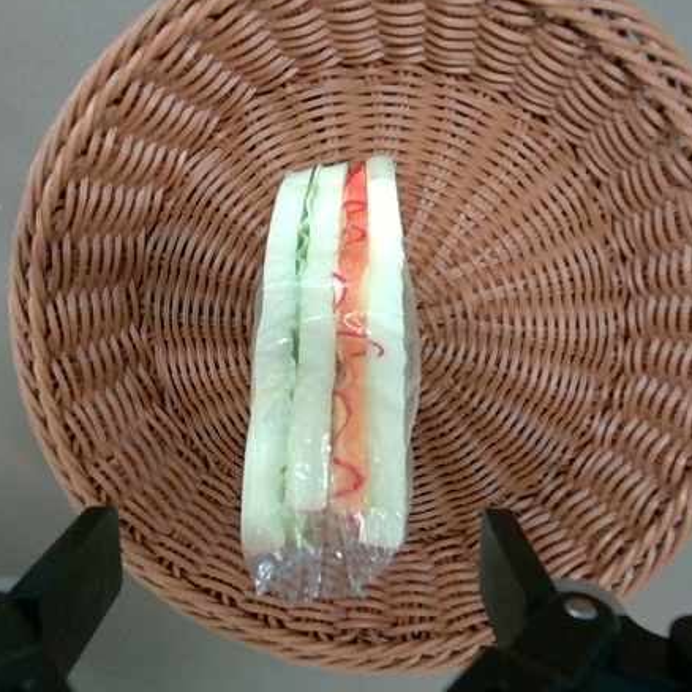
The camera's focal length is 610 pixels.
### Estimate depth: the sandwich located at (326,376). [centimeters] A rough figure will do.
Its depth is about 19 centimetres.

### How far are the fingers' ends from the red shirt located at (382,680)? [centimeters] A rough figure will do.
This photo doesn't show any red shirt.

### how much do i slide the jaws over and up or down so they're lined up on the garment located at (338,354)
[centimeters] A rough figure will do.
I can't spot any garment.

